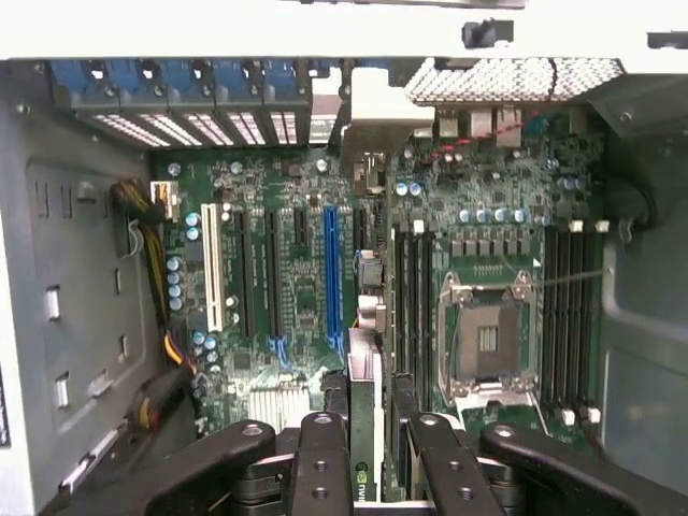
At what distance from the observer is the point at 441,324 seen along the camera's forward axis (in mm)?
313

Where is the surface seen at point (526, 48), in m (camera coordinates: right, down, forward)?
(0.067, -0.078, 0.153)

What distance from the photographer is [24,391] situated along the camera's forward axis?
0.507ft

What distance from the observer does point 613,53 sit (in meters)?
0.155

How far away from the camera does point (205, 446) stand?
93 millimetres

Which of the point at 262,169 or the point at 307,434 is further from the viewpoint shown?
the point at 262,169

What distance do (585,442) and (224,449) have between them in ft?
1.118

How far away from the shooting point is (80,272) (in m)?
0.197

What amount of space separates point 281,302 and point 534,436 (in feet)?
0.723

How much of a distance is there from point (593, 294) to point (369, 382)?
0.866 ft

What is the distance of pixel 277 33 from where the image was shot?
5.63 inches

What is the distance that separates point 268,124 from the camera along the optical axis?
0.224 meters

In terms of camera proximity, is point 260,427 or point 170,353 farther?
point 170,353

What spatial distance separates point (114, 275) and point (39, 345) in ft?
0.242

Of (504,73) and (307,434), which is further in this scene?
(504,73)

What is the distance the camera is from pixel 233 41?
142 millimetres

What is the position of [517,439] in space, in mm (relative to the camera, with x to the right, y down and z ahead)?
(40, 41, 97)

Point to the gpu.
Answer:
[363,430]
